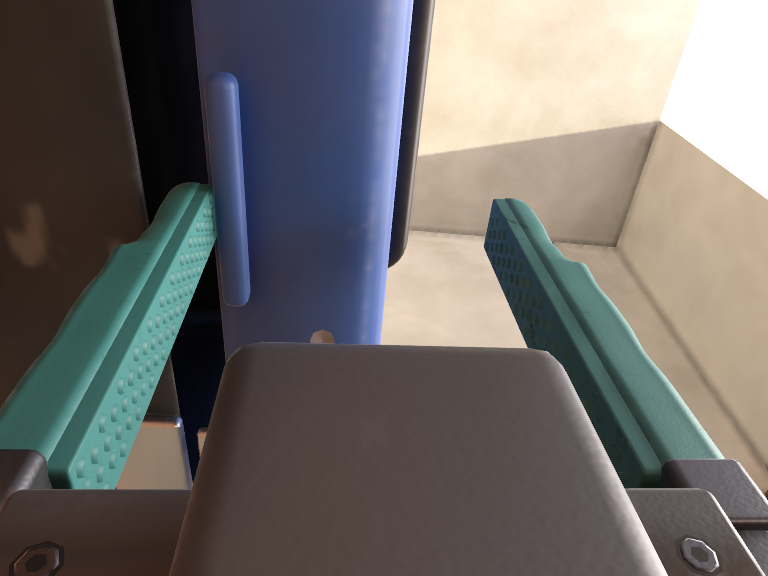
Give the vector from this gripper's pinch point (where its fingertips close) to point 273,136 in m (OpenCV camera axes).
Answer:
(-0.022, -0.020, -0.014)

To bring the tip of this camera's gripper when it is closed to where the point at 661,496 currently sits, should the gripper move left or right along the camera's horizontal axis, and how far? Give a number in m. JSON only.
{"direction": "right", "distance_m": 0.042}

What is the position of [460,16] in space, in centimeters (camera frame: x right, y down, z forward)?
(41.3, -146.5, 301.7)

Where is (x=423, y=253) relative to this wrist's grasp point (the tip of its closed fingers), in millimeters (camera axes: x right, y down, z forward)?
(253, -192, 3295)

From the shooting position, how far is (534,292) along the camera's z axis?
0.427 feet

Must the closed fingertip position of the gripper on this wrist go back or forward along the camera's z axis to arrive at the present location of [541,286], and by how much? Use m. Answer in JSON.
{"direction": "back", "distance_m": 0.041}

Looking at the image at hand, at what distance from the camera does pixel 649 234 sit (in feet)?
10.829

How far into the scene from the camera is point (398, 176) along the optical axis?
0.260m

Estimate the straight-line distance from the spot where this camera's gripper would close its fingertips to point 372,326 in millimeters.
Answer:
46

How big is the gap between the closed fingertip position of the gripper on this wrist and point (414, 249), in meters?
3.342

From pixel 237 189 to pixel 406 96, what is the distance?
0.372 ft

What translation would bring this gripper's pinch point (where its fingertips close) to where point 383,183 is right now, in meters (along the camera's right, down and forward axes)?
(0.009, -0.010, 0.000)

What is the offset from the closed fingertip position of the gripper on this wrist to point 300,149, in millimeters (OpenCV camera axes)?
(-15, -17, -11)

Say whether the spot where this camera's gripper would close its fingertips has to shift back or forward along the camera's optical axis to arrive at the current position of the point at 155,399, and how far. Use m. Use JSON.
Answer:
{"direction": "forward", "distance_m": 0.037}

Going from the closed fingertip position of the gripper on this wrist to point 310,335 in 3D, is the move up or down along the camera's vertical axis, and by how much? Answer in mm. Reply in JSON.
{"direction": "down", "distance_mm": 38}

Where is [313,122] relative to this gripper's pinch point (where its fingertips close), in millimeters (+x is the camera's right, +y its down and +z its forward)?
(-10, -24, -15)

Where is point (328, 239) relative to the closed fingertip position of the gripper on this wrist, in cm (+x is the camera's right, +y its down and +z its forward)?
(-0.8, 0.6, 0.5)

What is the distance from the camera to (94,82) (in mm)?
144

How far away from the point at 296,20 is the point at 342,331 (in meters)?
0.098
